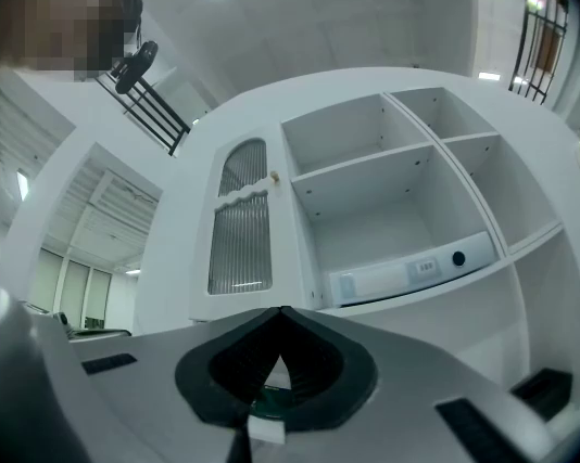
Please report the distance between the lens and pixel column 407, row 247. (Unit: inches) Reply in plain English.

In camera coordinates, pixel column 407, row 247 has a depth of 18.3 inches.

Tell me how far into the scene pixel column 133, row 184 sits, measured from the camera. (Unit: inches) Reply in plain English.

Looking through the camera, pixel column 133, row 184 is about 45.2 inches away.

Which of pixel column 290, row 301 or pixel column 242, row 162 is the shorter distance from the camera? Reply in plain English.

For pixel column 290, row 301 versus pixel column 242, row 162, closer to the camera is pixel column 290, row 301.

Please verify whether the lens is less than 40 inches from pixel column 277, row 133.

Yes

